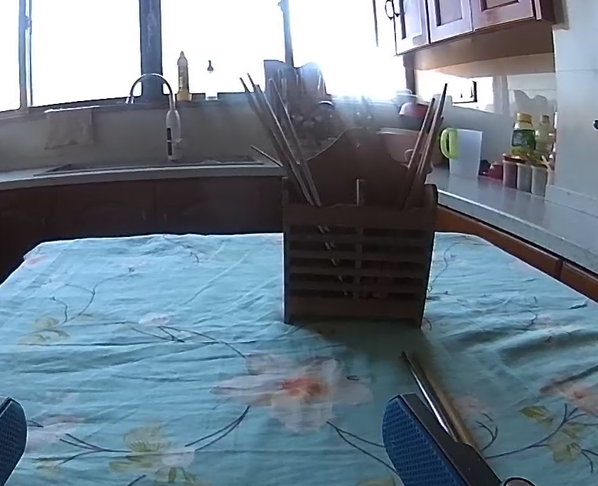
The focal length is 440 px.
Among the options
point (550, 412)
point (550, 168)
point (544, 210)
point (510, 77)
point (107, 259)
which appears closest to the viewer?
point (550, 412)

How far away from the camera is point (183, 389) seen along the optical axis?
29.9 cm

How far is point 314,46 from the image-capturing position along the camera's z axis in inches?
81.36

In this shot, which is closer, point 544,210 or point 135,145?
point 544,210

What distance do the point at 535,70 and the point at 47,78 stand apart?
214.1 centimetres

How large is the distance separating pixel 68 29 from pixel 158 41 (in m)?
0.478

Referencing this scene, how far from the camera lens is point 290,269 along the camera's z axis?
1.360ft

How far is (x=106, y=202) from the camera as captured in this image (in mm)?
1333

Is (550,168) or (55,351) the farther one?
(550,168)

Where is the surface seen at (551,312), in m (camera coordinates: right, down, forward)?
(0.312, 0.075, 0.466)

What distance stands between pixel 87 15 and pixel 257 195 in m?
1.367

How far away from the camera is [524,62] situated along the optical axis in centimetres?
133.6

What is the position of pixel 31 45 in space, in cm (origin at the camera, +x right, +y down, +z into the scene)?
(-128.3, -104.5, 175.9)

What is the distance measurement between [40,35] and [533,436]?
7.858 feet

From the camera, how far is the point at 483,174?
1.535 metres

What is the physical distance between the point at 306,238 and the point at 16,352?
0.923 ft

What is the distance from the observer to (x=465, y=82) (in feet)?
5.708

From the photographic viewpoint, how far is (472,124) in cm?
172.5

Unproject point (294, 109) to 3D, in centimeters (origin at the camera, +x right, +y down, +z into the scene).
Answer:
(-0.6, -54.3, 175.2)

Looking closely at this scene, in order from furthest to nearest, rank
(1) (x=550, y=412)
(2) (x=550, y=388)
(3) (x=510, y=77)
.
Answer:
(3) (x=510, y=77), (2) (x=550, y=388), (1) (x=550, y=412)

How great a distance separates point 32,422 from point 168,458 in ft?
0.334

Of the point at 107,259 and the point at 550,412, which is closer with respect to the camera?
the point at 550,412

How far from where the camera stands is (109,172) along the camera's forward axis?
130.7 centimetres
